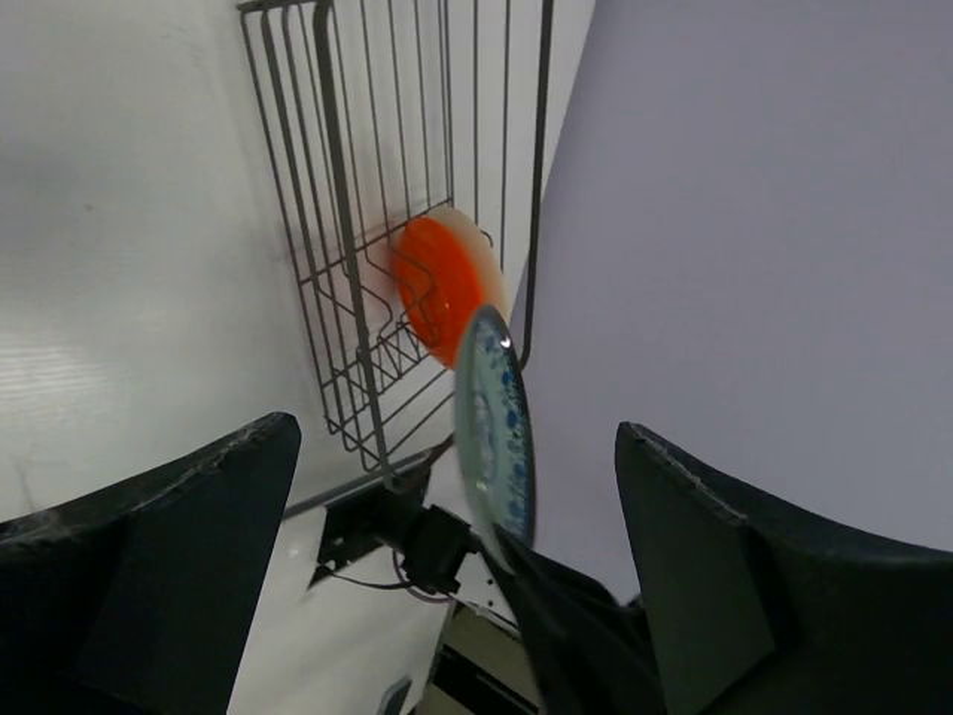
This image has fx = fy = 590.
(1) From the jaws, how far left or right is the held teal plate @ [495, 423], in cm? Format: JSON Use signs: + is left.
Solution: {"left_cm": -1.6}
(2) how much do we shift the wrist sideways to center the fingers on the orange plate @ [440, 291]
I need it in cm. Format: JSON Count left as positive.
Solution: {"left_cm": 2.8}
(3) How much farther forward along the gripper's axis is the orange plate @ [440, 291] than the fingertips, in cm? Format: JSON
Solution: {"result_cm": 29.0}
